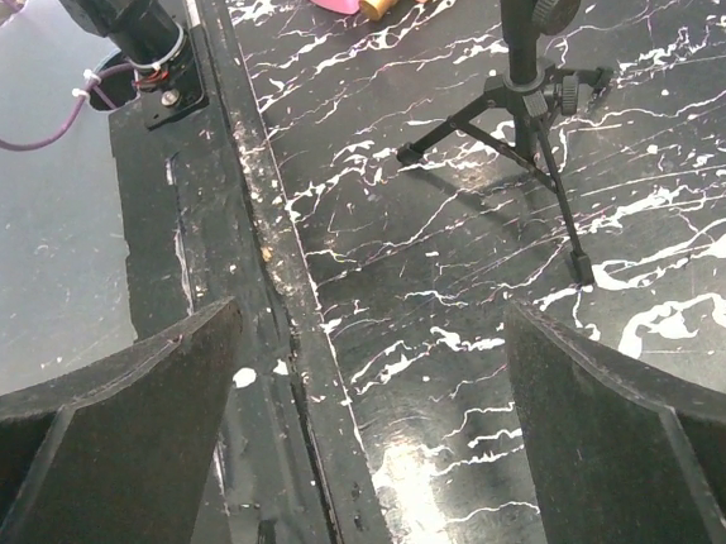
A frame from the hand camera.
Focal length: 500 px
Query: would 100 millimetres of forward travel leave the gripper short of the stand seen at (533, 84)
Return a boolean.
Result: True
Query: Where does the stand seen at (533, 84) sit laterally compared with the fingertips?
Result: Probably 87 millimetres right.
